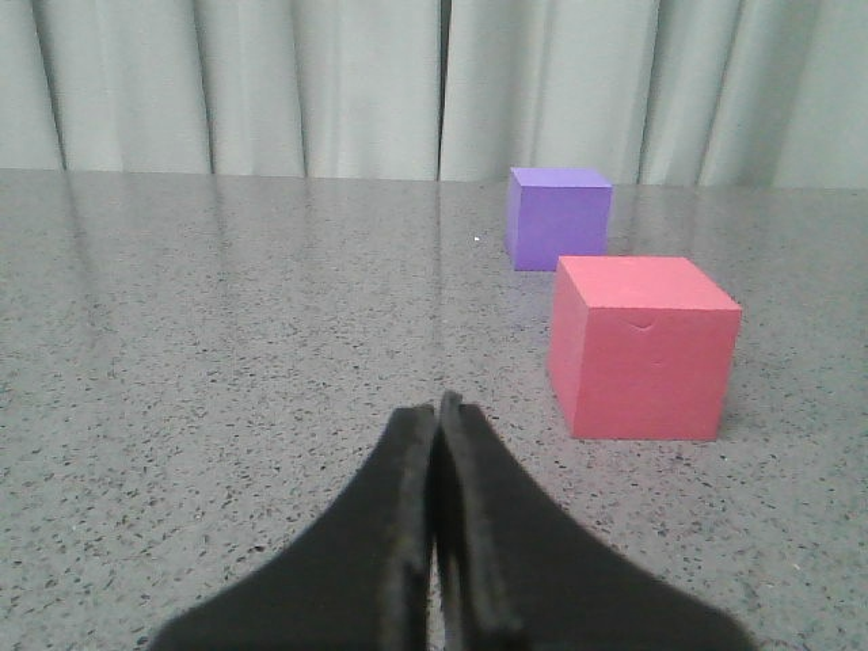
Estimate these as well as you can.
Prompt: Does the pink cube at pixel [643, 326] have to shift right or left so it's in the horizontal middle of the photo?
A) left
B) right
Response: A

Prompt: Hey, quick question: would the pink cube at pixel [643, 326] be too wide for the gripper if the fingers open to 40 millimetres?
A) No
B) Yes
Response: B

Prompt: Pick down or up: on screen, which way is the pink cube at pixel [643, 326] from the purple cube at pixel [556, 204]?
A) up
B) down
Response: B

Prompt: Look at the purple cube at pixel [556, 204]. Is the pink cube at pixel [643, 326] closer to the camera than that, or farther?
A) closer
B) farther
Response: A

